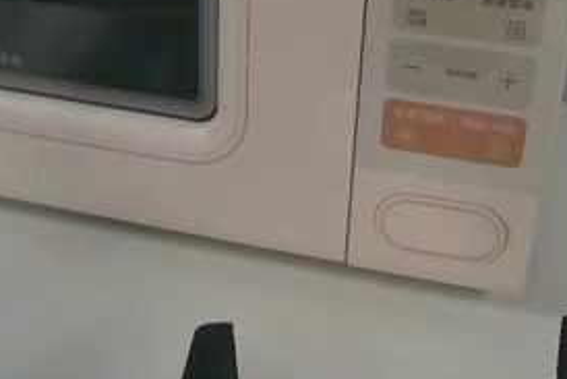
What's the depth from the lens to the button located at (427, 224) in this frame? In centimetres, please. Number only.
35.5
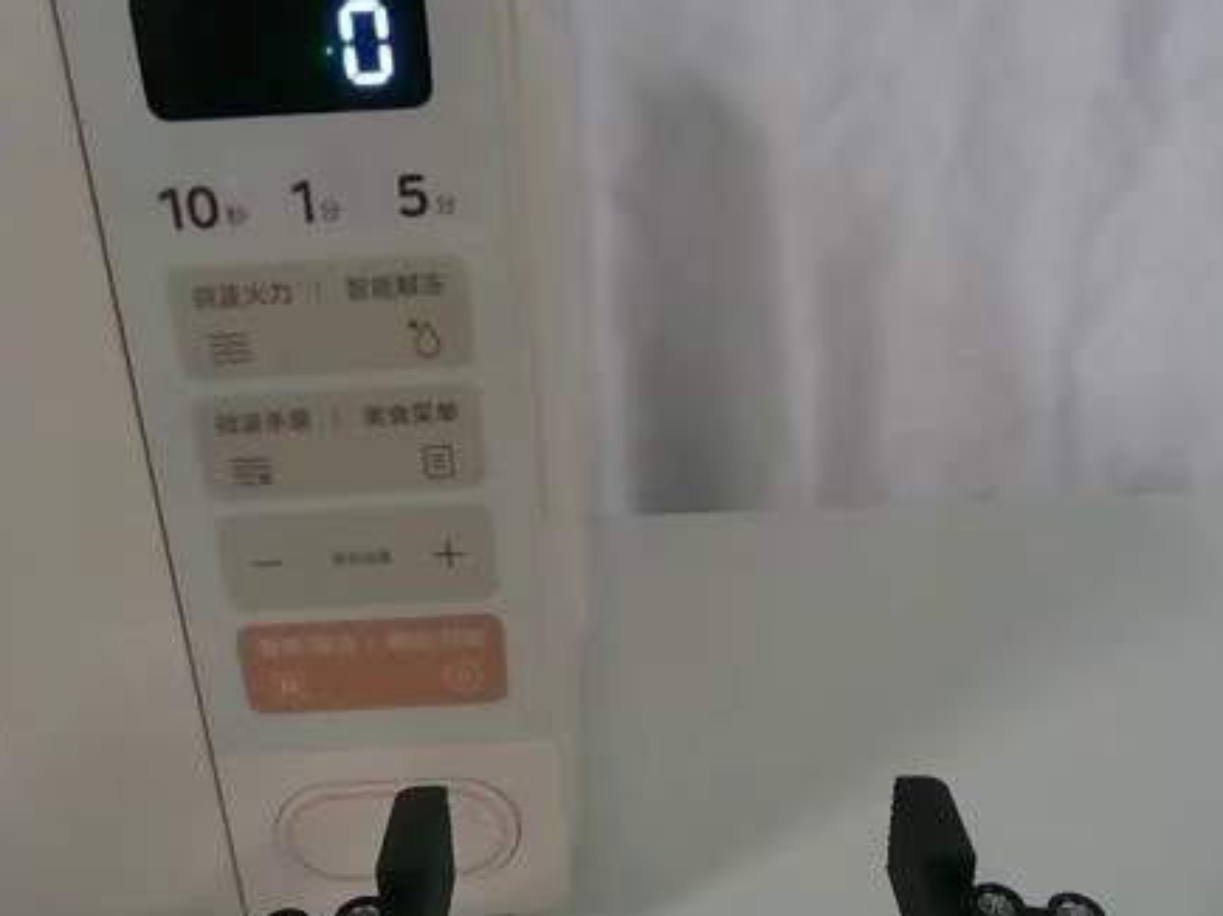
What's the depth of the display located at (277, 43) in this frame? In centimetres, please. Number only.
20.0
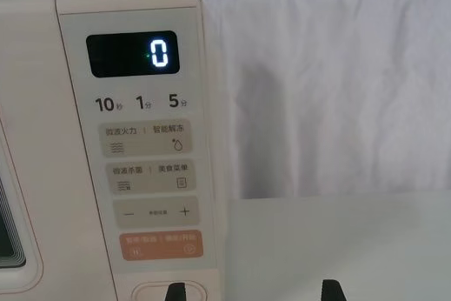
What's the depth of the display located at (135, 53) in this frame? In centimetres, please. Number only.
20.0
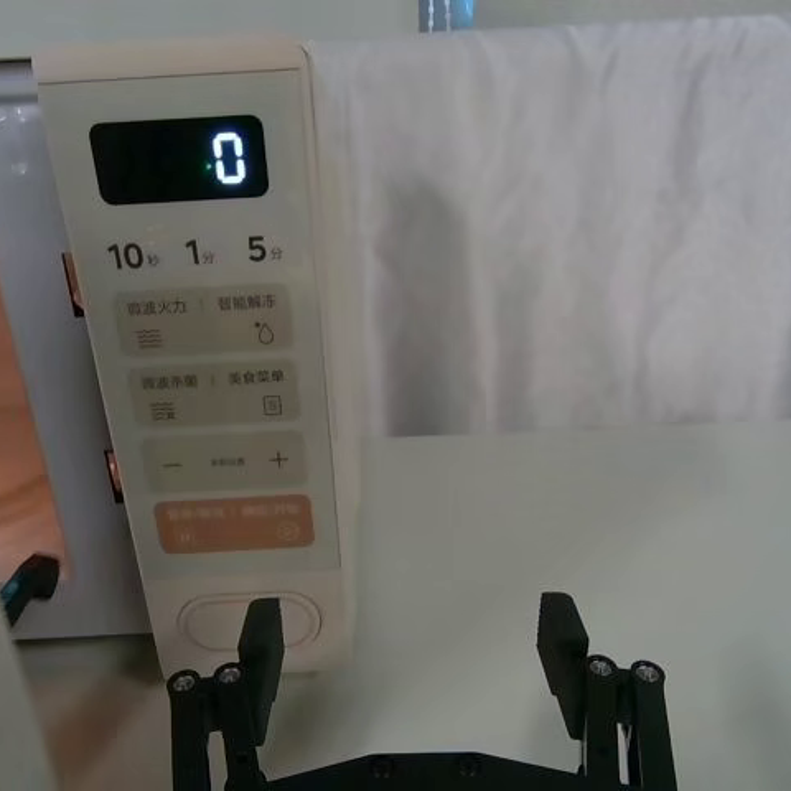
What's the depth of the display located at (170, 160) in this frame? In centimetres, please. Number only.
19.9
